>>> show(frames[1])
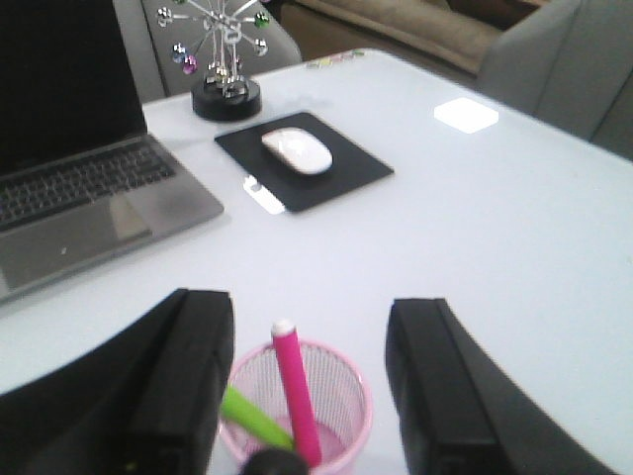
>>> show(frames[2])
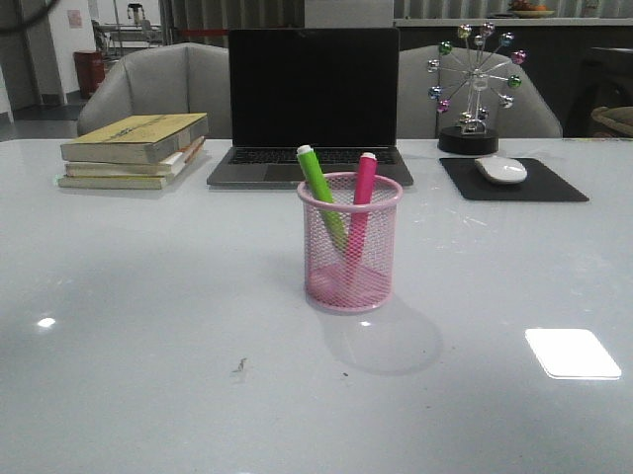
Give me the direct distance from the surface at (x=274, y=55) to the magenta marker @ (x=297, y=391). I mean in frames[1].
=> 29.2 inches.
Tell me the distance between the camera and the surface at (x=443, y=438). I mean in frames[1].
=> 2.9 inches.
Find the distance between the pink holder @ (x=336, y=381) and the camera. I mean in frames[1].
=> 12.1 inches.
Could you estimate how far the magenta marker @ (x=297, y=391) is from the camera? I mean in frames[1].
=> 11.8 inches.
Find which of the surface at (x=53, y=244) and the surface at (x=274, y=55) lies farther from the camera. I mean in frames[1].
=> The surface at (x=274, y=55).
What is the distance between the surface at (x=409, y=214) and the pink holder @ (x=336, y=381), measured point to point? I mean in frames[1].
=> 11.6 inches.
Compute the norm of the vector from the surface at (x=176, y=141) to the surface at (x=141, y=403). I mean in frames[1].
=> 24.6 inches.
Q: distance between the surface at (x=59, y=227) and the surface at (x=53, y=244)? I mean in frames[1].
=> 1.0 inches.
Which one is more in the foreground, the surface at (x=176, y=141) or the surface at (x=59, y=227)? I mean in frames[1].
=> The surface at (x=59, y=227).
